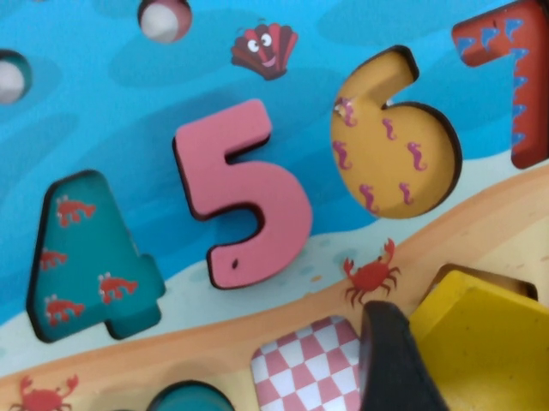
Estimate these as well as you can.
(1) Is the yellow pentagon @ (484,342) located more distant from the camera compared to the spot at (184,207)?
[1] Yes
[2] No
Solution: [2]
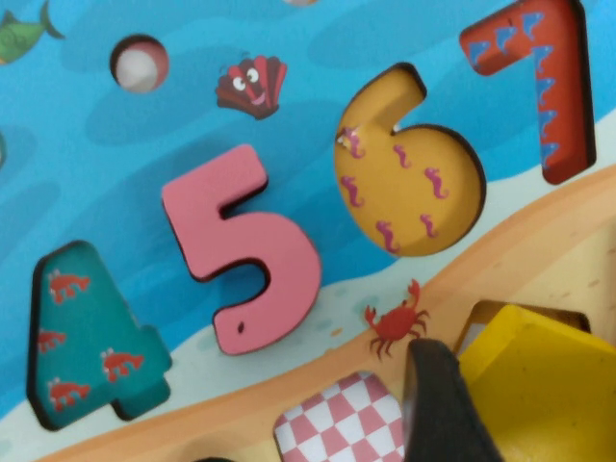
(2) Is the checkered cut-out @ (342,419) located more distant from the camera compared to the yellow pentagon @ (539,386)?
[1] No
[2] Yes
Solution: [2]
